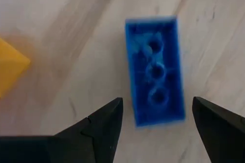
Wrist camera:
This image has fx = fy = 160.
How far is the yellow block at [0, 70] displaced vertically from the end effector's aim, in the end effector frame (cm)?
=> 2.8 centimetres up
